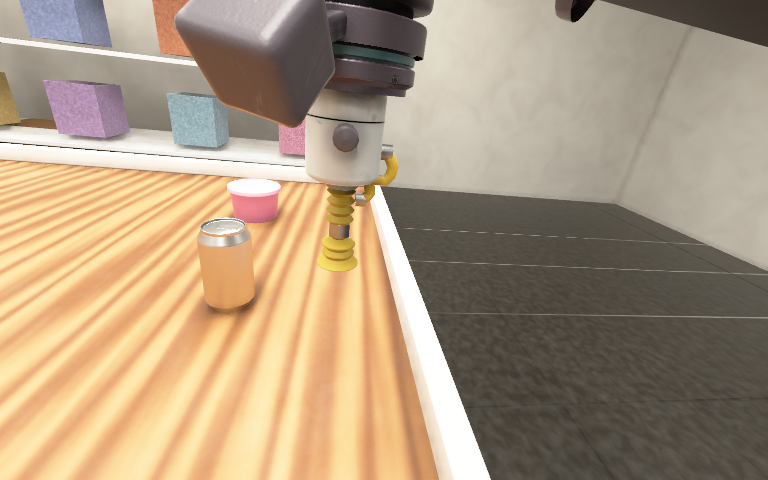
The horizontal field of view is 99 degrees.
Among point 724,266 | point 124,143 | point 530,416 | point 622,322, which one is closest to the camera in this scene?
point 530,416

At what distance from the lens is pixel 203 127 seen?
223.9 centimetres

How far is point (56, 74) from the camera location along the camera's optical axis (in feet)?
10.504

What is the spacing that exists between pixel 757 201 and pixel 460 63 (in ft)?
10.220

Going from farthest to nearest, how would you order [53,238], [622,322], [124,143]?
1. [124,143]
2. [622,322]
3. [53,238]

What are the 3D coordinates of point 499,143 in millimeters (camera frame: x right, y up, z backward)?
(1417, 1184, -4021)

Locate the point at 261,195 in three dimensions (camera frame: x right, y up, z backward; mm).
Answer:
(-266, 97, -711)

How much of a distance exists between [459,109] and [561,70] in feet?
4.033

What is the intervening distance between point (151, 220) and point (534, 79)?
4.176 metres

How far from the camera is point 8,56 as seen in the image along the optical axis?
3.099m

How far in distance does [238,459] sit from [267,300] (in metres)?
0.235

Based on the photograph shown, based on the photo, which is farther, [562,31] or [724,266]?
[562,31]

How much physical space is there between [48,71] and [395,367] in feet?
15.274

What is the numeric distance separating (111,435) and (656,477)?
1.587 meters

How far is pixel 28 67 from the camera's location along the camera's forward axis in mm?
3152

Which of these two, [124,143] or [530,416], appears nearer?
[530,416]

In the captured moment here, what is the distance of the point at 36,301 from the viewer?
43.8 cm

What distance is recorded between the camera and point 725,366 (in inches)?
66.96

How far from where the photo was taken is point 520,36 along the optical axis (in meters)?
3.540

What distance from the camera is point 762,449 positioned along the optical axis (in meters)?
1.278

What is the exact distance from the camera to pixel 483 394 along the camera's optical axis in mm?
1368

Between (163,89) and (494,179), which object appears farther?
(494,179)

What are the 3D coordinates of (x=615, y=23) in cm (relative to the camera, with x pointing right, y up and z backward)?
(254.1, 237.6, -359.6)
